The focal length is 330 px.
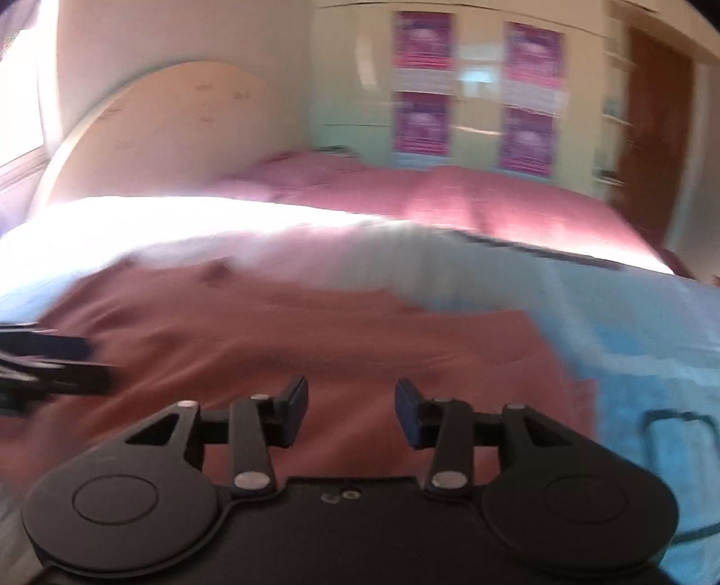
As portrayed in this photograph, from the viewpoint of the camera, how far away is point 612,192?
209.7cm

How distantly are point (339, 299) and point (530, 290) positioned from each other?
197 mm

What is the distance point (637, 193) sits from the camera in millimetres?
1973

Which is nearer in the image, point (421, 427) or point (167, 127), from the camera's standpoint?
point (421, 427)

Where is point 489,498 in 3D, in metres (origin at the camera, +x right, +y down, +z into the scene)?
(0.023, 0.034, 0.050)

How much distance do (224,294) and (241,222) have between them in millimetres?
193

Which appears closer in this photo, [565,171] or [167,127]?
[167,127]

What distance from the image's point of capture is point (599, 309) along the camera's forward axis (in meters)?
0.291

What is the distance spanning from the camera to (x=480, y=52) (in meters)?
1.594

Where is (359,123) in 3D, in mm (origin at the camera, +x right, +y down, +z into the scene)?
(-15, -1343, 2155)

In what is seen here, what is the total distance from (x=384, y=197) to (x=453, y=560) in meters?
1.368

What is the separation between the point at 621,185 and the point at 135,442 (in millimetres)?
3138

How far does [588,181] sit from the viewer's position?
1922mm

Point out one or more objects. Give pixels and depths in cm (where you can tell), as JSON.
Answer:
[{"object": "blue sheet", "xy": [653, 341]}, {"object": "headboard", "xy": [170, 131], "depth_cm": 103.6}]

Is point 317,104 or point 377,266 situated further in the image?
point 317,104

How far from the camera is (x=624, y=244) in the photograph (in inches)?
39.43

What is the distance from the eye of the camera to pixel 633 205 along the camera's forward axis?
2.064 meters

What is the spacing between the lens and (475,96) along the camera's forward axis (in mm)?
1812
